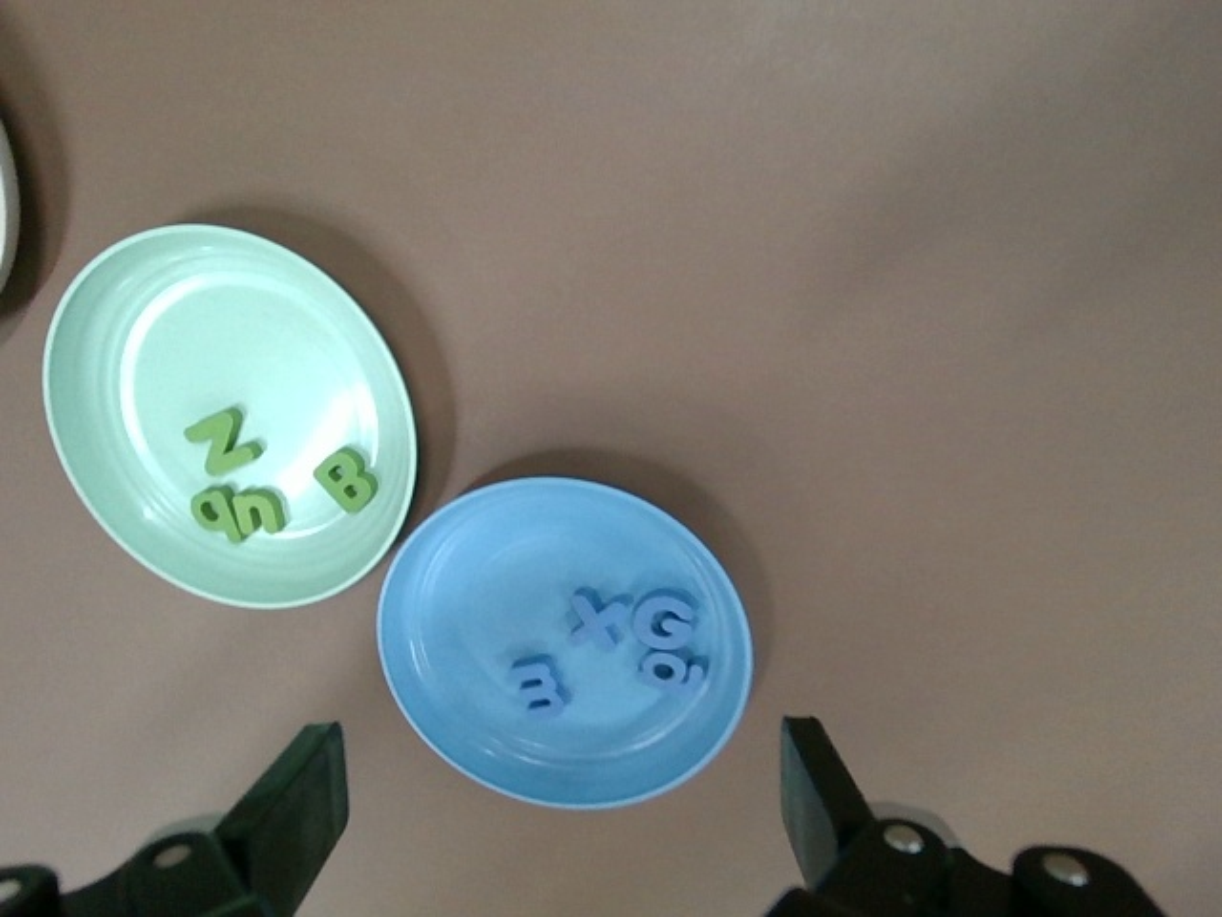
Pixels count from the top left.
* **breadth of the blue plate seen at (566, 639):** 19.7 cm
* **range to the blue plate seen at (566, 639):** 40.9 cm
